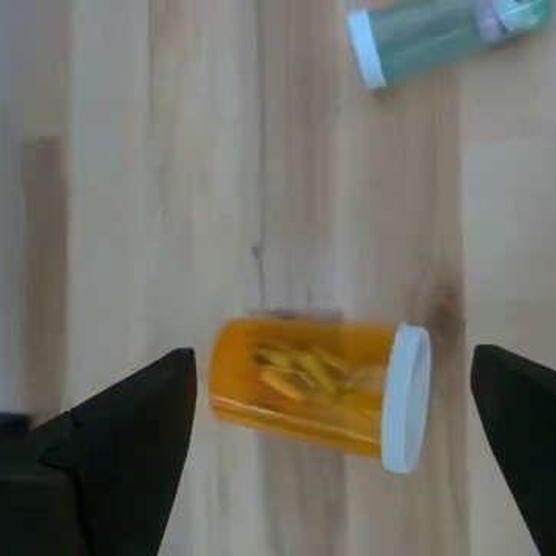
Prompt: Please report the distance between the fingertips and the orange bottle near 318,380. Use cm.
Response: 5.9cm

Prompt: Fingers closer to the white lid near 408,376 or the small teal bottle near 414,36?
Response: the white lid

